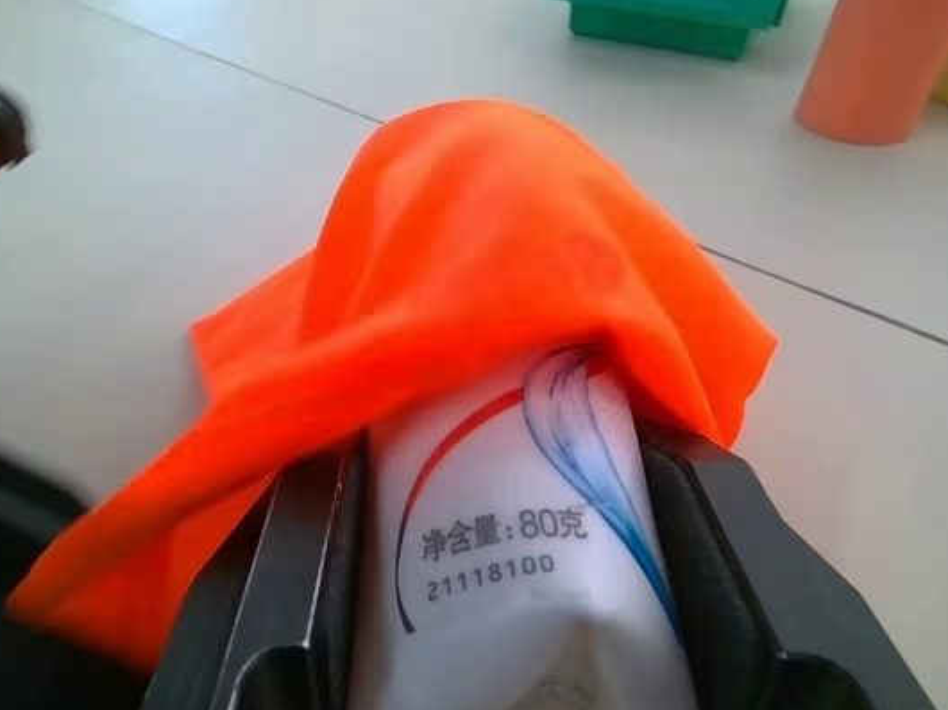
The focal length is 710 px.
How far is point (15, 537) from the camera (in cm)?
9.2
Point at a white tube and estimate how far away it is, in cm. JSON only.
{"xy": [512, 598], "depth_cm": 5.9}
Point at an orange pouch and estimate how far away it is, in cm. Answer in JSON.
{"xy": [467, 274], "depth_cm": 8.0}
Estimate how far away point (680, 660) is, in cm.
6.2
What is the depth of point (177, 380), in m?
0.216
